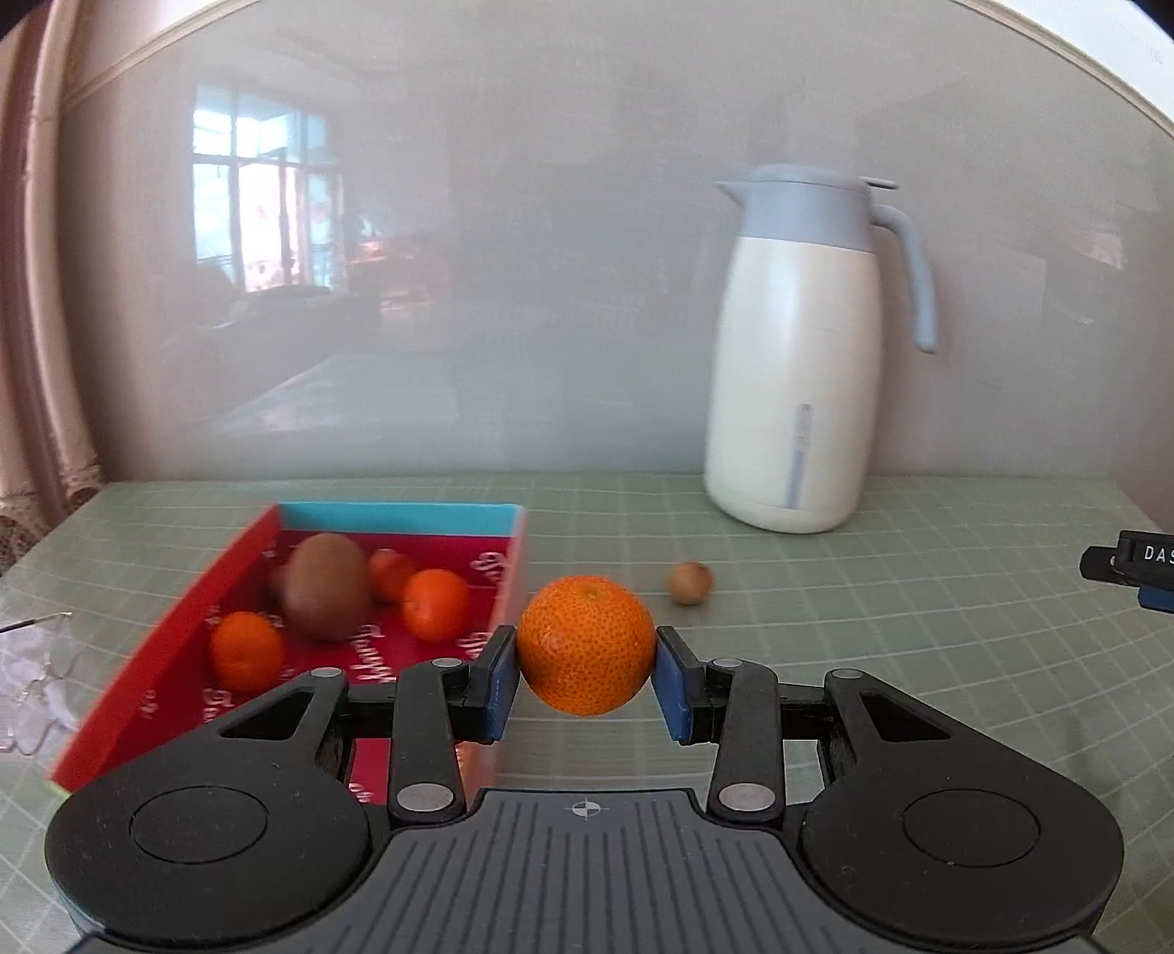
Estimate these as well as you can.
For a time-of-flight sensor at the lens, would the small tan round nut-like fruit @ (690, 581) or the small round orange mandarin @ (585, 630) return its echo later? Answer the small tan round nut-like fruit @ (690, 581) or the small round orange mandarin @ (585, 630). Answer: The small tan round nut-like fruit.
Would a hand coming straight in from the left edge of the frame pass the kiwi @ (328, 584)'s horizontal position before reaching the small tan round nut-like fruit @ (690, 581)'s? Answer: Yes.
With the gripper at the image centre, which of its sides is more likely to bump the tall thermos jug @ (797, 365), left or right? Answer: Right.
Turned a quarter turn counterclockwise, would the small round orange mandarin @ (585, 630) sit above the kiwi @ (328, 584) in the picture? Answer: Yes.
After turning the picture upside down, would the small round orange mandarin @ (585, 630) end up nearer the bottom edge than the tall thermos jug @ (797, 365)? Answer: No.
A crop window starts centred on the image; to move it farther from the tall thermos jug @ (797, 365), should it slide right or left? Answer: Left.
